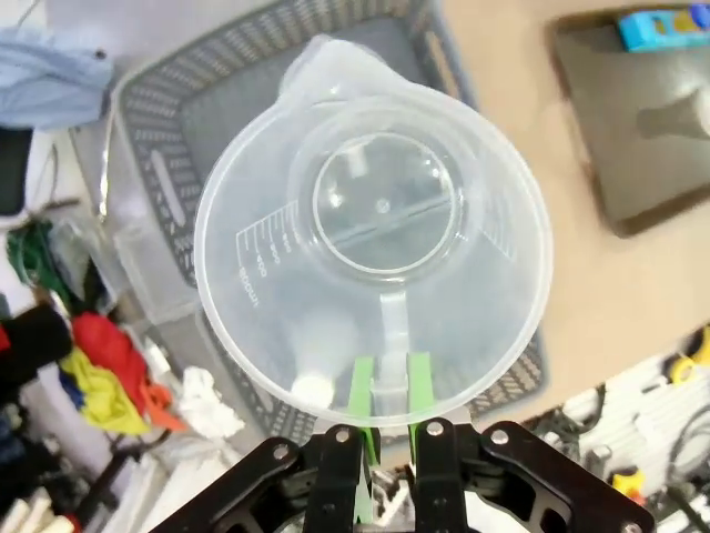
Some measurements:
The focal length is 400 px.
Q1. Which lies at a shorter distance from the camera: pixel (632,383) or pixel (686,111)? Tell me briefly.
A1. Pixel (686,111) is closer to the camera.

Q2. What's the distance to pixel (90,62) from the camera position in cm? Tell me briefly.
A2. Looks like 100.5cm.

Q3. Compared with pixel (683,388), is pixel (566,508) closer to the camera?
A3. Yep

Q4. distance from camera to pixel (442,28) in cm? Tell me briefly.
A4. It's about 29.5cm away.

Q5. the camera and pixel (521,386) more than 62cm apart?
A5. Nope

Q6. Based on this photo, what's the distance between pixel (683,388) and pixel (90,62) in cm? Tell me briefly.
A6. Approximately 191.6cm.

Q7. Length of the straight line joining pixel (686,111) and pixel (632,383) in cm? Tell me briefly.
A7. Straight line: 52.9cm.

